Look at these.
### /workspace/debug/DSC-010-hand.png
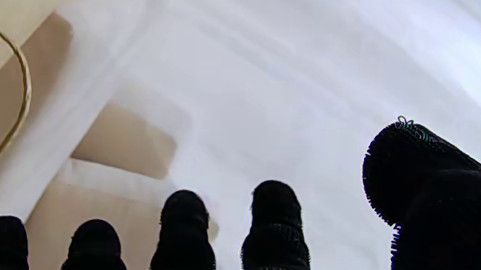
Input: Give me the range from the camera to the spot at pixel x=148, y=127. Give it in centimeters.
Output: 58.4 centimetres
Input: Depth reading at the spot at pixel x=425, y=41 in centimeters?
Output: 92.4 centimetres
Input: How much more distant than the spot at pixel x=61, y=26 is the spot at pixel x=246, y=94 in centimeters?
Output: 12.2 centimetres
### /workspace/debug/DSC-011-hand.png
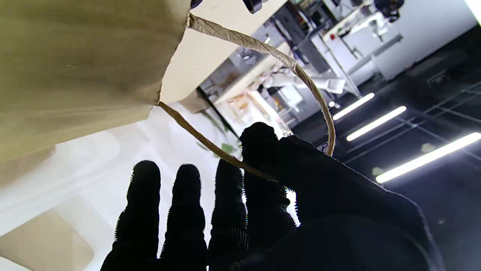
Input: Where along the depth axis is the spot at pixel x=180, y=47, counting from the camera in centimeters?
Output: 48.9 centimetres
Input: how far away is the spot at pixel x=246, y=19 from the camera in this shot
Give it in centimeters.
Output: 60.6 centimetres
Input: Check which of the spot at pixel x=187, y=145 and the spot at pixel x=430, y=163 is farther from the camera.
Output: the spot at pixel x=430, y=163
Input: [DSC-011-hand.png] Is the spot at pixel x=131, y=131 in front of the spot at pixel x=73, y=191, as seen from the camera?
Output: no
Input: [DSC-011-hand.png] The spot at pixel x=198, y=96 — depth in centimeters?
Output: 104.4 centimetres
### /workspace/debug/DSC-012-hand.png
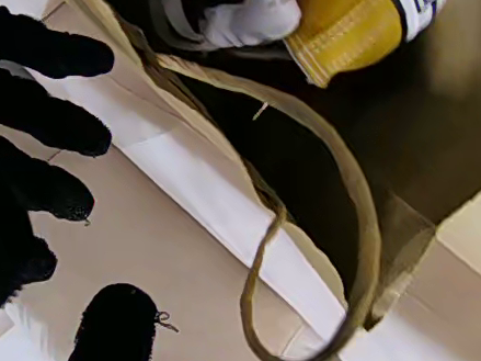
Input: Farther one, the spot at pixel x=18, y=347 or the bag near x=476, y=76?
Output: the spot at pixel x=18, y=347
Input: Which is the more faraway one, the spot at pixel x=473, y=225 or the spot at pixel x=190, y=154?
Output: the spot at pixel x=190, y=154
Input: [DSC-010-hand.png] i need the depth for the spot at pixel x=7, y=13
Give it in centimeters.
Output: 40.1 centimetres
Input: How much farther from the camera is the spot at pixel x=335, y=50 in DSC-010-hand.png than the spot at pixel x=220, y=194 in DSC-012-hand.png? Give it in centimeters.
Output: 15.7 centimetres
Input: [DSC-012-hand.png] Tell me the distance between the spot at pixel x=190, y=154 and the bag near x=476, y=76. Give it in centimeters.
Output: 41.4 centimetres
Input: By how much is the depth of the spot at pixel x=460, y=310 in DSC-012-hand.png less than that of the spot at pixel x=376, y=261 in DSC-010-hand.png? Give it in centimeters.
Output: 15.3 centimetres
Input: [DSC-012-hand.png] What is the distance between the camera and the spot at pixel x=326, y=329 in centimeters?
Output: 58.1 centimetres
